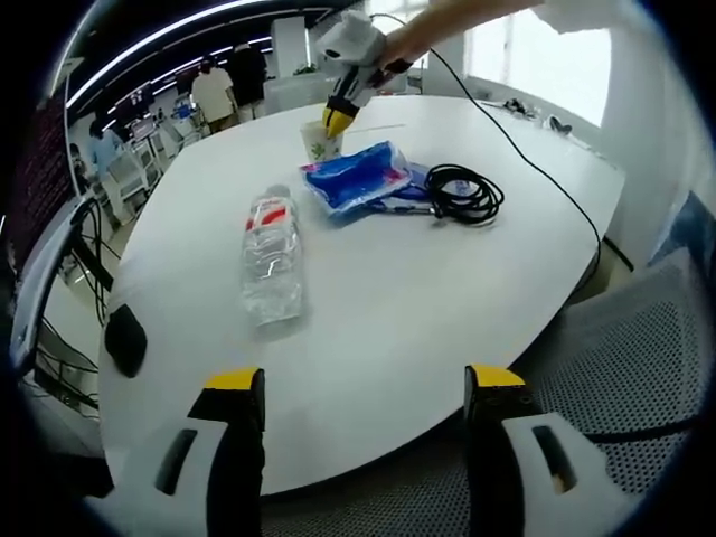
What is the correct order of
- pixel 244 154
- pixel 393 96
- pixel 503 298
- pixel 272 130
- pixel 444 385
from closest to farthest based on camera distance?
pixel 444 385 < pixel 503 298 < pixel 244 154 < pixel 272 130 < pixel 393 96

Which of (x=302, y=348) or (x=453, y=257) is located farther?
(x=453, y=257)

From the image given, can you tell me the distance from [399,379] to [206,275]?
23.4 cm

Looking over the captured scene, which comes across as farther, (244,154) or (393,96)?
(393,96)

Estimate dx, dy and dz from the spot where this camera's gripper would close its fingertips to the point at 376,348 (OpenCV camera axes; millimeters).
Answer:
(11, 13, 51)

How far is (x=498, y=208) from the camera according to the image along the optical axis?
0.271m

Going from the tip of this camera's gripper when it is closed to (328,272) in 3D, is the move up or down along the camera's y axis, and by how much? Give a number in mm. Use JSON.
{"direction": "up", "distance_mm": 45}

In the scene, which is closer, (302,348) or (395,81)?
(302,348)

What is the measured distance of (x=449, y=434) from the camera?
12.8cm

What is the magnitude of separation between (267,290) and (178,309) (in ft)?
0.431

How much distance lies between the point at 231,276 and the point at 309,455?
193mm

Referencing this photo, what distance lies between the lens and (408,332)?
0.183 metres

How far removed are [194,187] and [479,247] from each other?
551 millimetres

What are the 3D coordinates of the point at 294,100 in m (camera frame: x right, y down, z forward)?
(-0.499, -1.179, 1.315)

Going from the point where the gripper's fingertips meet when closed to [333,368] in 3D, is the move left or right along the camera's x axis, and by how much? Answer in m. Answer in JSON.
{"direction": "left", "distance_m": 0.021}

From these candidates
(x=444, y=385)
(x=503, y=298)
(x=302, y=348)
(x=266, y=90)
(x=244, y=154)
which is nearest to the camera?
(x=444, y=385)

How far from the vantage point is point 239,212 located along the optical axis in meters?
0.310

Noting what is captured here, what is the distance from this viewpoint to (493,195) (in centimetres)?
28.9

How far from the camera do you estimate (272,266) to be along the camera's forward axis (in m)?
0.185

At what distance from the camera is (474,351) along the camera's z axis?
167 mm

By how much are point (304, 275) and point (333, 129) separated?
23.1cm

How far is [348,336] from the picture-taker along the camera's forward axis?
7.21 inches

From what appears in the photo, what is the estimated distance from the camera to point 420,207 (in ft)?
0.928

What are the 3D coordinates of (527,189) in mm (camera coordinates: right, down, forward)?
(298, -142, 343)

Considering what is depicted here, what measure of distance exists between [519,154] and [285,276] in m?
0.624

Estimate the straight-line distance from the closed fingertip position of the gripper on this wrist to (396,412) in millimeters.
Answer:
59

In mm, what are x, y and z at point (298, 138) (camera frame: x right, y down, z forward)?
(-173, -331, 528)
